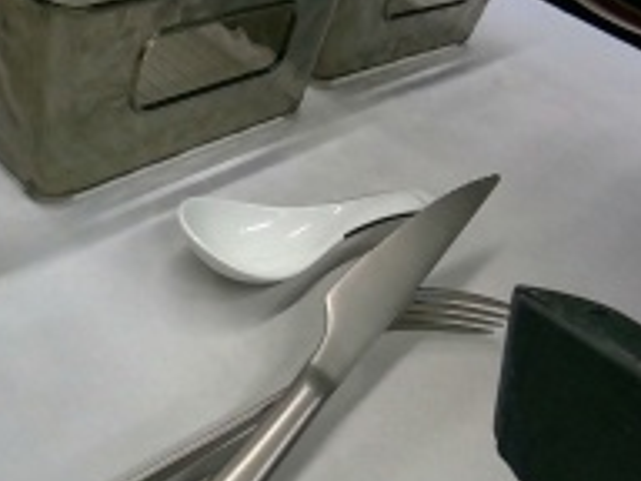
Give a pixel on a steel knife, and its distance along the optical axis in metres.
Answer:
(342, 329), 0.224 metres

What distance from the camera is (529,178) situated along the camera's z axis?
0.38 m

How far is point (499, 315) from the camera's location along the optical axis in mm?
289

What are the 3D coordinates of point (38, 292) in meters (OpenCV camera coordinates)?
(-0.091, 0.017, 0.222)

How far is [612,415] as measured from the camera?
0.273ft

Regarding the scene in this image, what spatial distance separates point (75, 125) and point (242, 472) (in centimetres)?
12.8

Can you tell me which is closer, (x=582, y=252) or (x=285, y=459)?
(x=285, y=459)

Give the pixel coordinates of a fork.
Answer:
[455, 315]

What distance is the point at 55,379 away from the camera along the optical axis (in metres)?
0.20

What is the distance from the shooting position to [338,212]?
0.940ft

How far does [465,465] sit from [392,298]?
0.181 feet

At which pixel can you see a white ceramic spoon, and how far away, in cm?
(275, 235), 26.3 cm

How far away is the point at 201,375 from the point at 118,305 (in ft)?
0.12

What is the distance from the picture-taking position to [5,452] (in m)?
0.18

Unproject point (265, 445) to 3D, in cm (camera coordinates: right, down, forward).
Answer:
(-1.5, 5.5, 19.2)

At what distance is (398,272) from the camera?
0.24 m

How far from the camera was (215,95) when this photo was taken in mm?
291

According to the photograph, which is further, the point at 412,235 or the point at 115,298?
the point at 412,235

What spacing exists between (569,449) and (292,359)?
0.15 meters

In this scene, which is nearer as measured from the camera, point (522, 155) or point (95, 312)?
point (95, 312)
